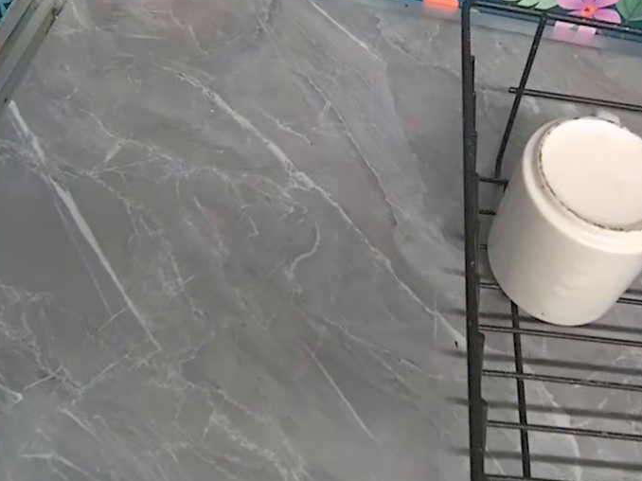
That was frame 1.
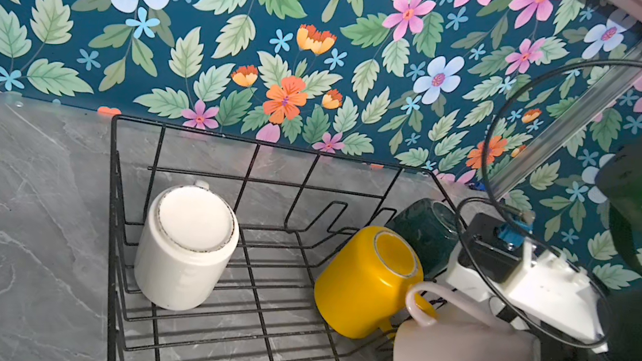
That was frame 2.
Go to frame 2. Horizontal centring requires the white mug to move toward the right.
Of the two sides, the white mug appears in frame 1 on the right.
